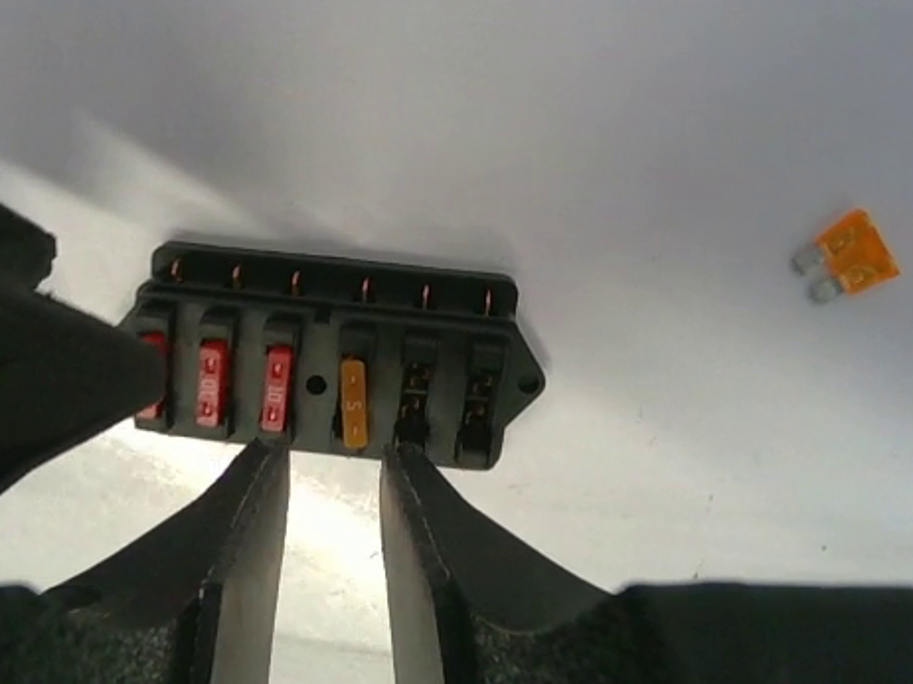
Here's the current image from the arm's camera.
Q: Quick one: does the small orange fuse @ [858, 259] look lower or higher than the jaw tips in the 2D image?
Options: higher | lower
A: higher
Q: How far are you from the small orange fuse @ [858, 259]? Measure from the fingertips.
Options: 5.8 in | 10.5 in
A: 5.8 in
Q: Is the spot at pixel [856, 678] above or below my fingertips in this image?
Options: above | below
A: below
